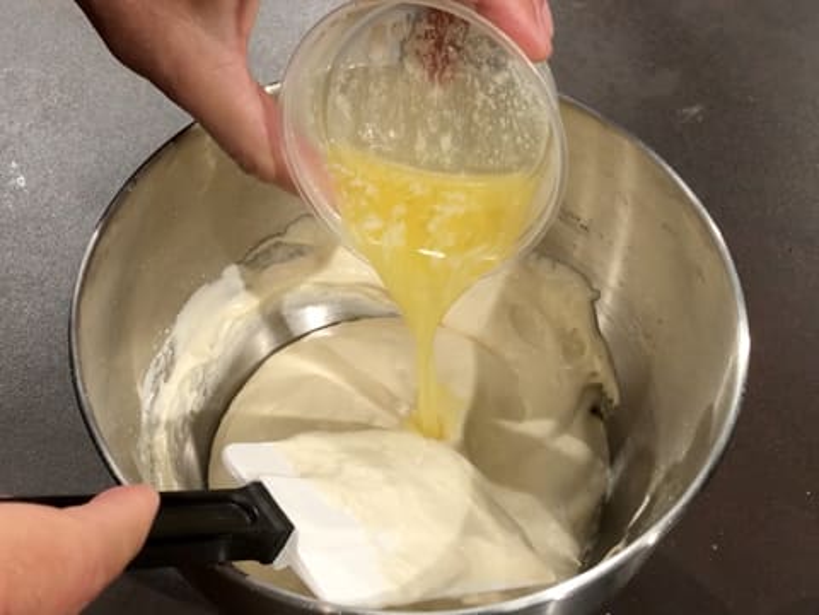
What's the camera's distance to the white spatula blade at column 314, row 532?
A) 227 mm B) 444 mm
B
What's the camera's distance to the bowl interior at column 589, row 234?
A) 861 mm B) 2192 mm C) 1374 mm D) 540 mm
D
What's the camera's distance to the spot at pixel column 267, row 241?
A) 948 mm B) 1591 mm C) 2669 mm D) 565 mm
D
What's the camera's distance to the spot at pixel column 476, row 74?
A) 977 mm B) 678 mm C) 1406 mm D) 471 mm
D
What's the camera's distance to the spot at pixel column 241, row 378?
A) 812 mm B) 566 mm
B
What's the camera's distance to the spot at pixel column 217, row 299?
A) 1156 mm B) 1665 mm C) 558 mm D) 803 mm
C
